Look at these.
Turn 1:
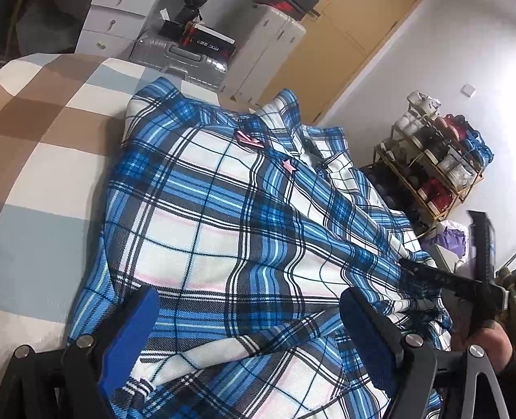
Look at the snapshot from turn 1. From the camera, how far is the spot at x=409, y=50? Approximately 1501 mm
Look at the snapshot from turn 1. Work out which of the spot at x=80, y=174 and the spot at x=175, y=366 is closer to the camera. The spot at x=175, y=366
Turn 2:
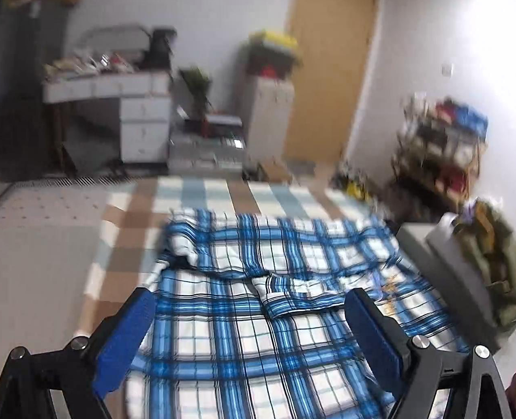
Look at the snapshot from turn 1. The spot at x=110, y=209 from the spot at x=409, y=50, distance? Approximately 2350 mm
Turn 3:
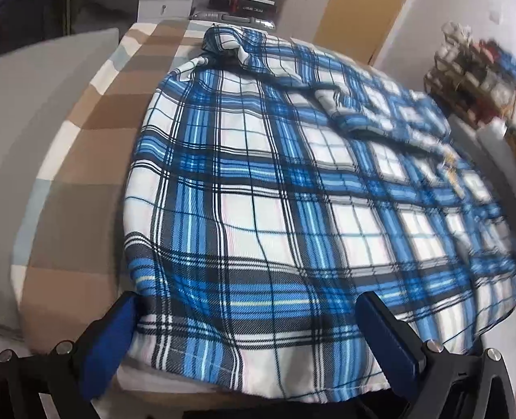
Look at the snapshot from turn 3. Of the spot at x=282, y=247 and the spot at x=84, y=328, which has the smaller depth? The spot at x=84, y=328
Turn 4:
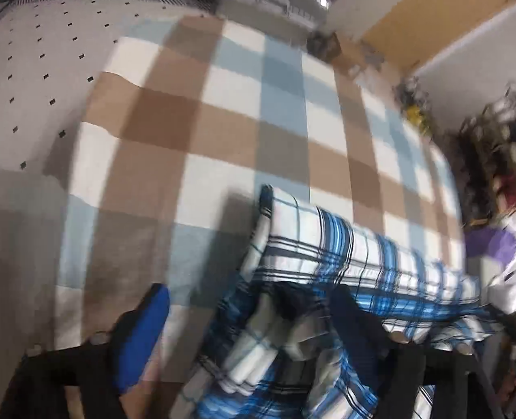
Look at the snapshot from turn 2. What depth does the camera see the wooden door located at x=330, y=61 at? Approximately 1897 mm
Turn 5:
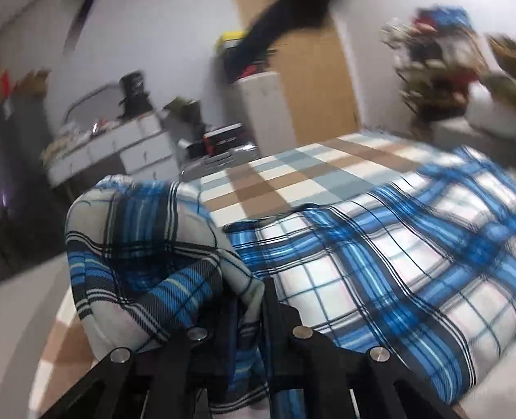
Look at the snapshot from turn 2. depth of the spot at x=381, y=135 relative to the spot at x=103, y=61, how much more Approximately 659 mm
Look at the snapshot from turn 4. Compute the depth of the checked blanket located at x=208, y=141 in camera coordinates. Approximately 191 mm
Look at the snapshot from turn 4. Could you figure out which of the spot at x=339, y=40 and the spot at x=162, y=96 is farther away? The spot at x=339, y=40
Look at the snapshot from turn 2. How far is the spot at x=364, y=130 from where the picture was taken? Approximately 2130 mm
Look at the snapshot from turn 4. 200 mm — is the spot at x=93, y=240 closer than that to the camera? Yes
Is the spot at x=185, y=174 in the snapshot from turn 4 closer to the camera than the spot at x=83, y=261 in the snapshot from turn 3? No
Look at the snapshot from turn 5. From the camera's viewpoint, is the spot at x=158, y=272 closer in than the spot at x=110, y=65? Yes
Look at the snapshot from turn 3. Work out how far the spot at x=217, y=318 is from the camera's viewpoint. Approximately 104 mm
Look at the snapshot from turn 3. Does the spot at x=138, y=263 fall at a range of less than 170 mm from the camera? Yes
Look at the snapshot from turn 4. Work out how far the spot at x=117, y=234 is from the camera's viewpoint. Approximately 142 mm
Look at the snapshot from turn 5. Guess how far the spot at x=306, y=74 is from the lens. Approximately 1898 mm
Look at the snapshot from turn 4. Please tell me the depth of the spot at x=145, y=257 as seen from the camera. Approximately 146 mm
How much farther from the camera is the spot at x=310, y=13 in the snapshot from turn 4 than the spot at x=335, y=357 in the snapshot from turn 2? 526 mm
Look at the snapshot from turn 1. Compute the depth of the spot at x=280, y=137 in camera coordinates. Approximately 327 mm
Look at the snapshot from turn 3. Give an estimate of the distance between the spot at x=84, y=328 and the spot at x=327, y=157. Approximately 204 mm
